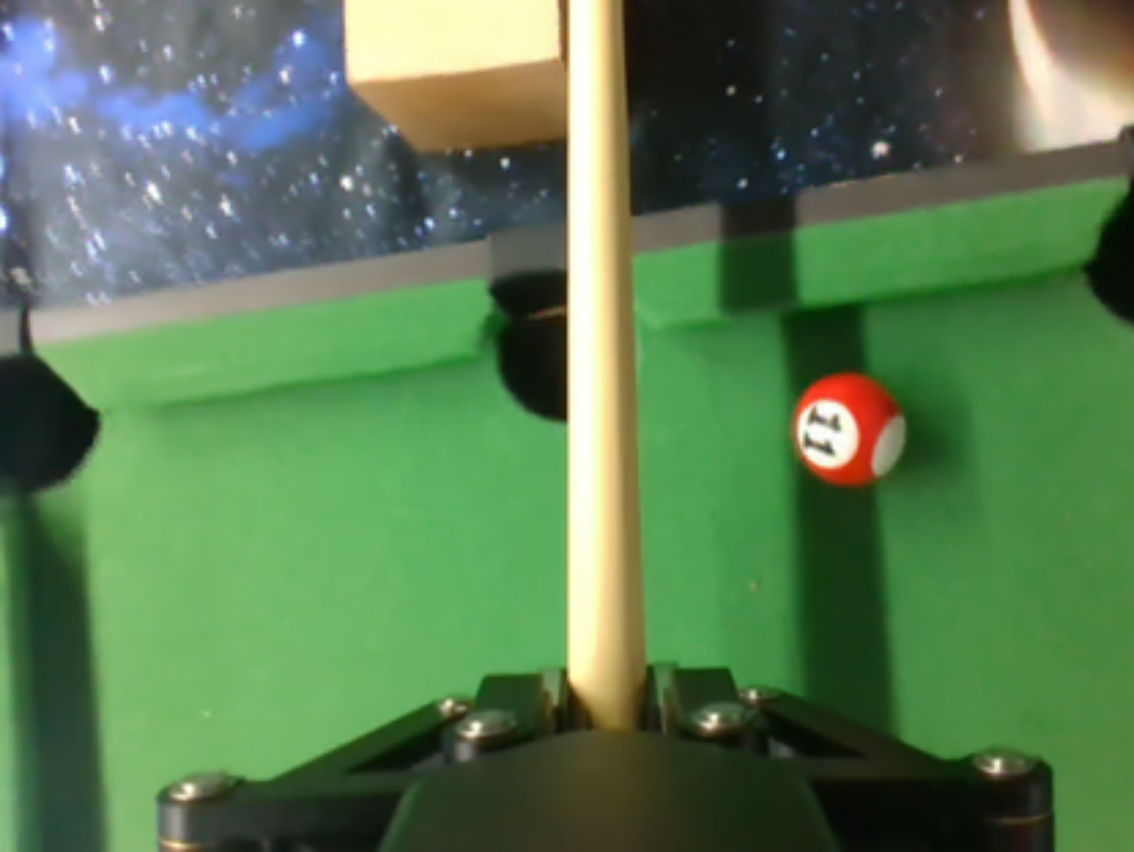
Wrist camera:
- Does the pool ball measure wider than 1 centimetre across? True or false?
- true
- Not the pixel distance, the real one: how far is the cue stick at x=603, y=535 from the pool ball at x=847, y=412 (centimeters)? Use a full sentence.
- The real-world distance between the cue stick at x=603, y=535 and the pool ball at x=847, y=412 is approximately 10.6 centimetres.
